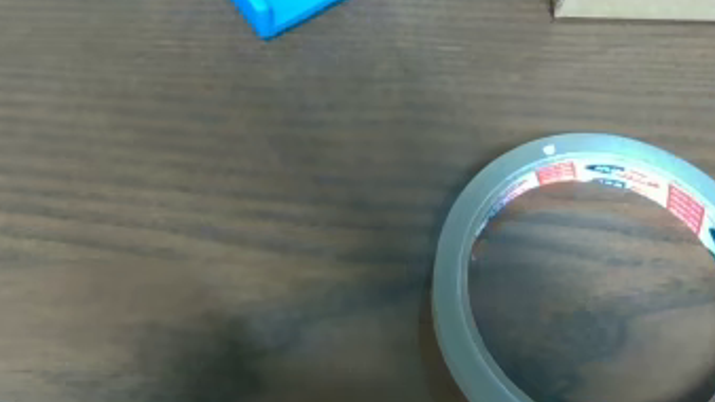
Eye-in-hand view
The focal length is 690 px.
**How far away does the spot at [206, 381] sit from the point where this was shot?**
18.7 centimetres

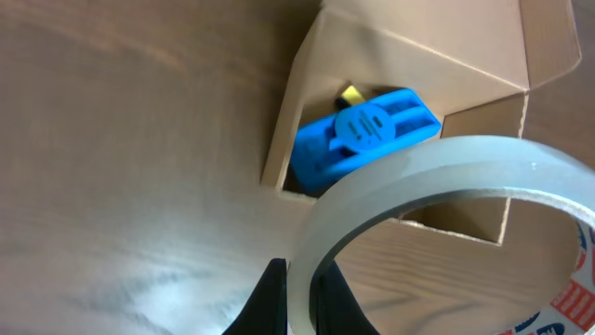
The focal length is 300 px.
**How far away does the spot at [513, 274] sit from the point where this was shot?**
36.5 centimetres

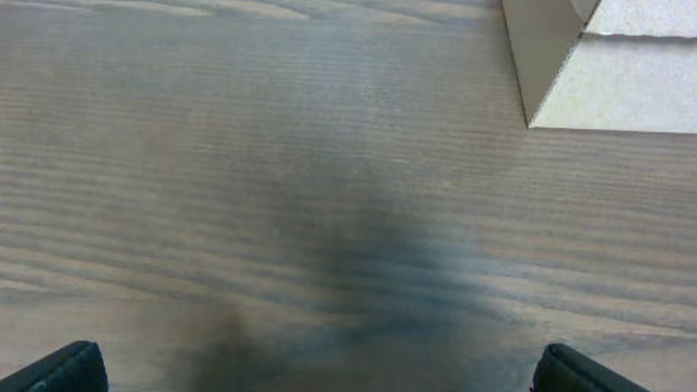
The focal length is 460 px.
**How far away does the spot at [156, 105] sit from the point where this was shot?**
24.0 centimetres

